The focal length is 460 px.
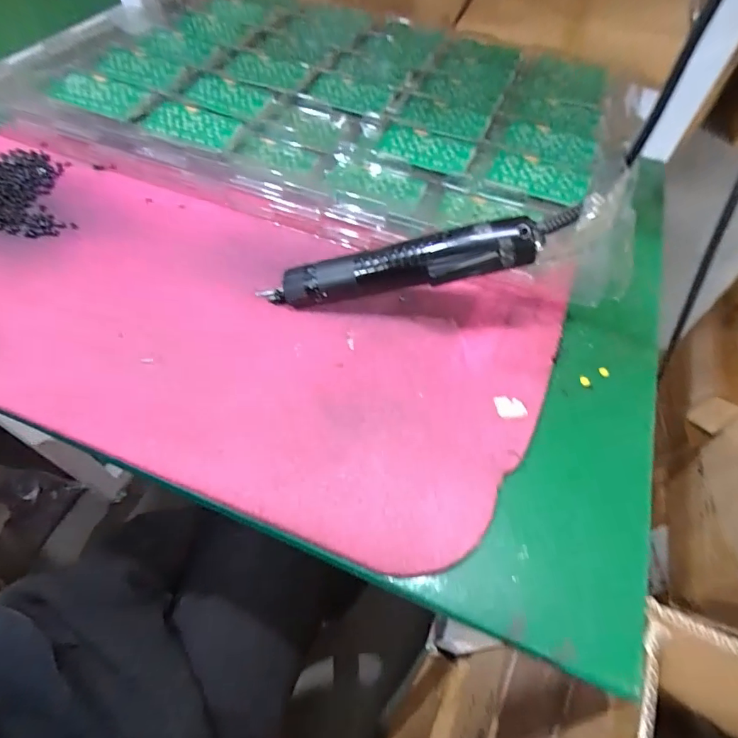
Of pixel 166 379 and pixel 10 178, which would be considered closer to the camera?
pixel 166 379

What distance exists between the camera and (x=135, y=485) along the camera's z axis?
3.592 feet

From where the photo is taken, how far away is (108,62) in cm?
53.2

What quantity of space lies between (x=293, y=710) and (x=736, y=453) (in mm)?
875

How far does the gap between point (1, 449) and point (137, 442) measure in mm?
985

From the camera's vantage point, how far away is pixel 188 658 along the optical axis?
40.6 centimetres

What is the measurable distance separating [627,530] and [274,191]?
39.3cm

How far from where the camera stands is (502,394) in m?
0.340

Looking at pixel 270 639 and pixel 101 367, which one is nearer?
pixel 101 367

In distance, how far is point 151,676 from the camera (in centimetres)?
39.6

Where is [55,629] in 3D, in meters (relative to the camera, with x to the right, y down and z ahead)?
(-0.263, 0.219, 0.420)

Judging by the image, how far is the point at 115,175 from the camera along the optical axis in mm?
469

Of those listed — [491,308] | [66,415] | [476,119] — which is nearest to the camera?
[66,415]

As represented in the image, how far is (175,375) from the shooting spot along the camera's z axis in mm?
351

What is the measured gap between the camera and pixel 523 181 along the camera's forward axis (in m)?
0.426

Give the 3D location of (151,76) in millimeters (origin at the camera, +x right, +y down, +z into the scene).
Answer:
(-247, -334, 516)

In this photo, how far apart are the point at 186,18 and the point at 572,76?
528 mm

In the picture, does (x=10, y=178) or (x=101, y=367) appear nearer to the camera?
(x=101, y=367)

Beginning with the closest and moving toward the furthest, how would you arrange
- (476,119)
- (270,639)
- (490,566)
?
(490,566)
(270,639)
(476,119)

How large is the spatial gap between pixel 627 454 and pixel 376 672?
0.781 meters

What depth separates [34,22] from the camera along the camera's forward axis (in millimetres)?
875

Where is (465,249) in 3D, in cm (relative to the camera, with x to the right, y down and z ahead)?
(7.1, -8.8, 32.6)

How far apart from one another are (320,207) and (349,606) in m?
0.799
